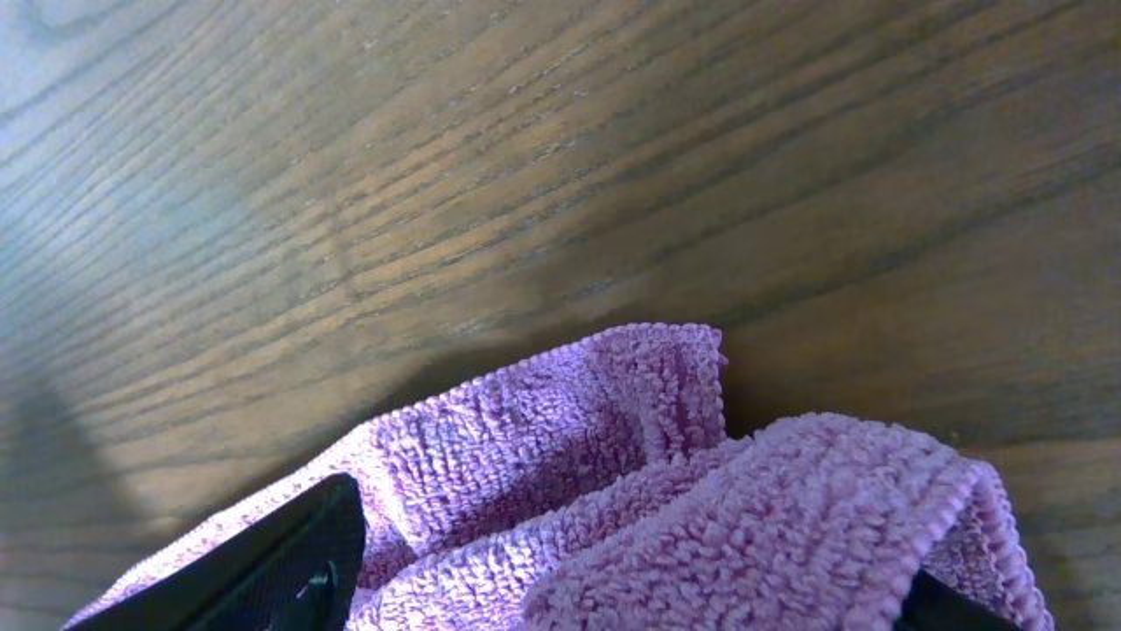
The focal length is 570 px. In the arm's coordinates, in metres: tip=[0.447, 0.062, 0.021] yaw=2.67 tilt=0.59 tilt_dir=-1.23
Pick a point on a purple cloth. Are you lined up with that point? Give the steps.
Purple cloth: pixel (570, 507)
Spot straight below the gripper: (587, 495)
Gap right in the image ≈ -0.005 m
Gap up in the image ≈ -0.004 m
Image right, in the arm's axes = (cos(yaw), sin(yaw)) = (cos(2.67), sin(2.67)) = (-0.891, 0.454)
Image up, in the arm's axes = (-sin(yaw), cos(yaw)) = (-0.454, -0.891)
Move = gap right · image right + gap up · image up = -0.005 · (-0.891, 0.454) + (-0.004) · (-0.454, -0.891) = (0.006, 0.001) m
New position = tip + move = (0.447, 0.062) + (0.006, 0.001) = (0.453, 0.063) m
Distance to move = √(0.006² + 0.001²) = 0.006 m
Lined up (within 0.02 m)? 0.006 < 0.02, so yes
